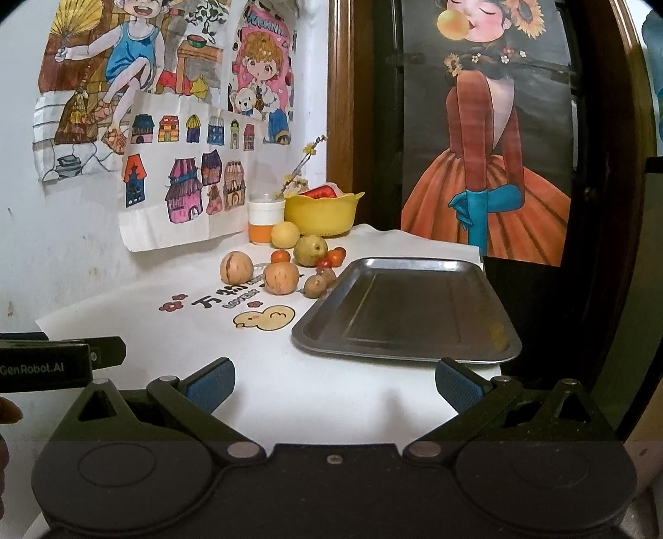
### The small tan fruit @ x=235, y=270 less wide than 2.3 cm?
A. No
B. Yes
A.

### How far does the camera sit from the small tan fruit @ x=235, y=270?
A. 26.1 cm
B. 16.6 cm
C. 41.2 cm
C.

### Tell me how far it is between the steel tray @ x=417, y=309 and the small tan fruit @ x=235, y=270.
A. 71.8 cm
B. 24.5 cm
C. 41.9 cm
D. 14.3 cm
B.

### What distance is the steel tray @ x=417, y=309 from the camera at?
A. 65.5 cm
B. 18.4 cm
C. 34.7 cm
C.

